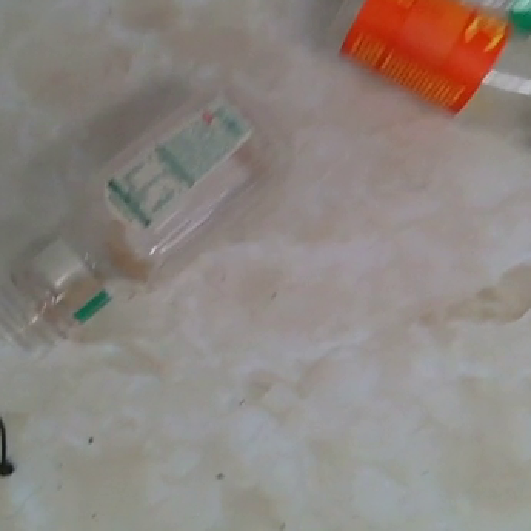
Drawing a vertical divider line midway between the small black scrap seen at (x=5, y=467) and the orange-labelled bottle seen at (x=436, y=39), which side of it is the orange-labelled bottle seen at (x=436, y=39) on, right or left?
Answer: right
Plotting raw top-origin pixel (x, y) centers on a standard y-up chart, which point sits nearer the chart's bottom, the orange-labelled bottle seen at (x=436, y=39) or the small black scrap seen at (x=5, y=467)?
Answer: the orange-labelled bottle
